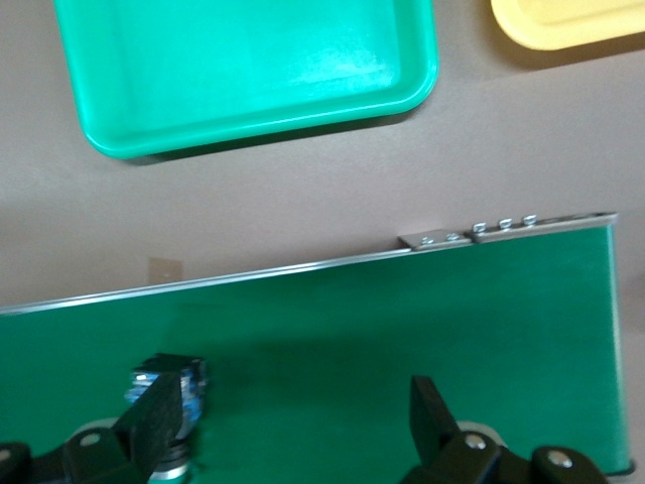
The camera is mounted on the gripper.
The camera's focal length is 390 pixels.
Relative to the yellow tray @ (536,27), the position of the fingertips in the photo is lower.
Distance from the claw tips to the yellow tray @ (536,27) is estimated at 0.252 m.
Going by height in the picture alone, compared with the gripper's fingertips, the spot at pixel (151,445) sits lower.
